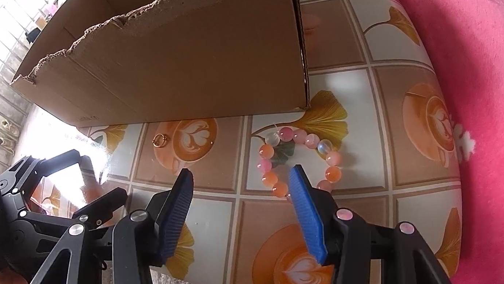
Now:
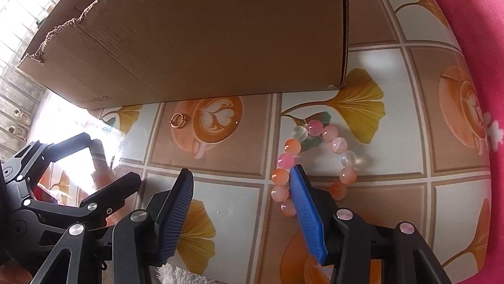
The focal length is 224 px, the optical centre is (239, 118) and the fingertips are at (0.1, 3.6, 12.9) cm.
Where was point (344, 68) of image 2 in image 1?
[307, 93]
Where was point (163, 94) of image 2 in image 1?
[146, 116]
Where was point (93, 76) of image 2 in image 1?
[82, 99]
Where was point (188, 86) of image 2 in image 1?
[168, 109]
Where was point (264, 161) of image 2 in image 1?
[236, 177]
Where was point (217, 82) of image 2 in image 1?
[194, 106]
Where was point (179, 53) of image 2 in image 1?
[156, 84]
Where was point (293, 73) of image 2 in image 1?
[259, 99]
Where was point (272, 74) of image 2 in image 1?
[242, 99]
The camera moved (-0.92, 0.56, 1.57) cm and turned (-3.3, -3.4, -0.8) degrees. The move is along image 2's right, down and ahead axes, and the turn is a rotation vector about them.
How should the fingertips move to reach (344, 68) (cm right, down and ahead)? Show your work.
Same point in image 1: (307, 93)
Lens distortion: too large to triangulate
Estimated depth ≈ 11.5 cm
Right of the camera ≈ 5.9 cm
Down from the camera ≈ -2.8 cm
Offset = (right, down, depth) - fingertips = (5.9, -2.8, 11.5) - (0.1, 3.6, 12.9) = (5.8, -6.4, -1.4) cm
Between the fingers? no
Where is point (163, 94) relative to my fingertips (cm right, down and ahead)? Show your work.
Same point in image 1: (146, 116)
Lens distortion: small
Corrected for the turn = (146, 116) rotated by (3.3, 3.4, 0.8) degrees = (161, 102)
Shift in y = 102 - 94 = 8 px, too small to triangulate
Estimated depth ≈ 17.2 cm
Right of the camera ≈ -6.1 cm
Down from the camera ≈ -1.9 cm
Offset = (right, down, depth) - fingertips = (-6.1, -1.9, 17.2) - (0.1, 3.6, 12.9) = (-6.2, -5.5, 4.3) cm
Between the fingers? no
